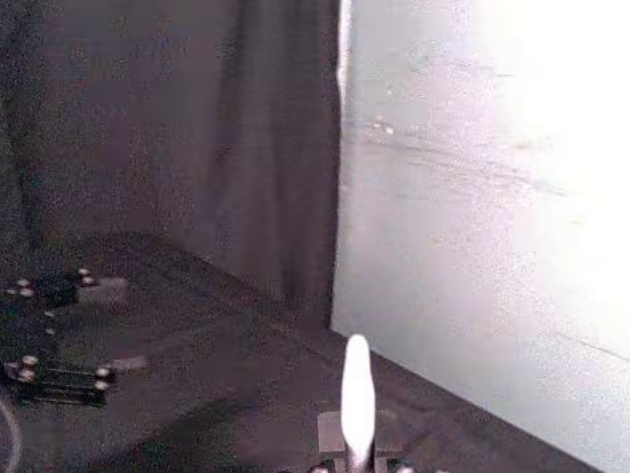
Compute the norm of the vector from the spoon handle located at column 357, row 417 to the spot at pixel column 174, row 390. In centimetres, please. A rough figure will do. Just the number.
37

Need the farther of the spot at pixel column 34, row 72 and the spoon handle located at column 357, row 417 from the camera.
spot at pixel column 34, row 72

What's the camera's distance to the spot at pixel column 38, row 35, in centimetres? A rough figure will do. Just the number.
68

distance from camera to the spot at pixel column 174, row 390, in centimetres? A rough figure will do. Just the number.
48

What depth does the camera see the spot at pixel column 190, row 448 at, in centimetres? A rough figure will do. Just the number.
41

